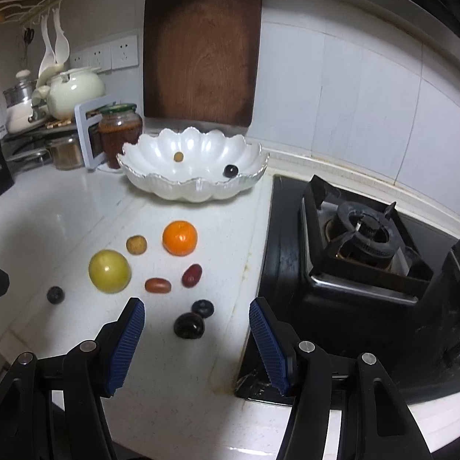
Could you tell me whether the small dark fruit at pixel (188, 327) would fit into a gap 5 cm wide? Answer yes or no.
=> yes
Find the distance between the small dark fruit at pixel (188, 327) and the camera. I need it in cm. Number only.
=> 19.8
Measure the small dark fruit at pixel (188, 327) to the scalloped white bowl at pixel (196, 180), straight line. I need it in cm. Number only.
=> 19.0
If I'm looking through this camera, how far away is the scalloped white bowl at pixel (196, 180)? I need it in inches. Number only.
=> 11.8
